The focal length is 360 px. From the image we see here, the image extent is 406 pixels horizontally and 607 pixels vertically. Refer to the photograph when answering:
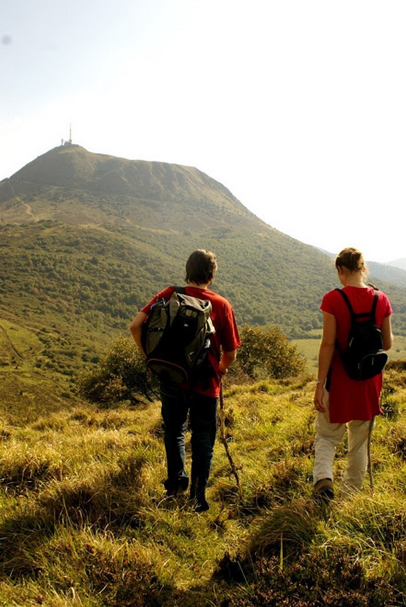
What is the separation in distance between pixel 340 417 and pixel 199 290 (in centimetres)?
171

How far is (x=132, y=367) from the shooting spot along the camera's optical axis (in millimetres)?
31359

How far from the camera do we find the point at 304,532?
262 centimetres

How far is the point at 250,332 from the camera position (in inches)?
1345

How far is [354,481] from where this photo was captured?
3352 millimetres

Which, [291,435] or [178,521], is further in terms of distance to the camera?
[291,435]

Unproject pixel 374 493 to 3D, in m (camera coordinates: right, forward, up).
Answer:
(1.35, 2.88, -1.50)

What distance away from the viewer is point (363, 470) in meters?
3.34

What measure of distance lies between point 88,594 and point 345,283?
122 inches

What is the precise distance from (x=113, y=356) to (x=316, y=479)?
30760 millimetres

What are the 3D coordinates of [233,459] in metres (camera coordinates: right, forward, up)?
(0.40, 4.76, -2.04)

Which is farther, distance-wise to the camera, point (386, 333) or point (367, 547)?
point (386, 333)

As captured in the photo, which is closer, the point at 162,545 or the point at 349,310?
the point at 162,545

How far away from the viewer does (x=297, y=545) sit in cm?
258

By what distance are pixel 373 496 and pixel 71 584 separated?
2.24m

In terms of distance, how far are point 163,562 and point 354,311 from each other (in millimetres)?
2487

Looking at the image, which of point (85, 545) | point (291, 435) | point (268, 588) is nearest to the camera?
point (268, 588)

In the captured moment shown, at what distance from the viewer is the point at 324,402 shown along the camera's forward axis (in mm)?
3391

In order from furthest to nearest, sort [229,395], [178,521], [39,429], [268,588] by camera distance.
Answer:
[229,395]
[39,429]
[178,521]
[268,588]

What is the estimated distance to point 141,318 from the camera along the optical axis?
3381 mm

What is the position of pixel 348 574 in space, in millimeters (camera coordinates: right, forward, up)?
(846, 2121, -1574)

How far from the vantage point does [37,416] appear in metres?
8.32

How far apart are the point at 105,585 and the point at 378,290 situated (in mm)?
3266
